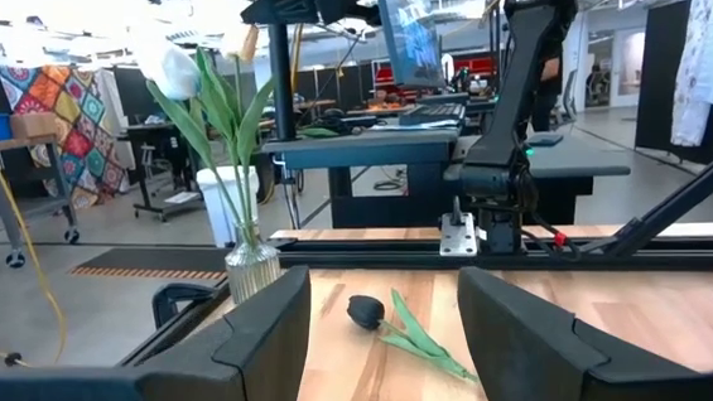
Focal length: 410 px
Question: How far does the camera sit from the dark tulip at (366, 312)? No need to be exact.
Answer: 43 cm

Question: What's the camera's distance to the spot at pixel (155, 75)? No need to be exact.
Answer: 30 cm

Question: Figure out the depth difference between the spot at pixel (23, 11) and the closer spot at pixel (367, 13)
No need to be exact.
Answer: 337 cm

Question: Give me the depth of the spot at pixel (81, 11). No need to be exact.
Answer: 482 cm

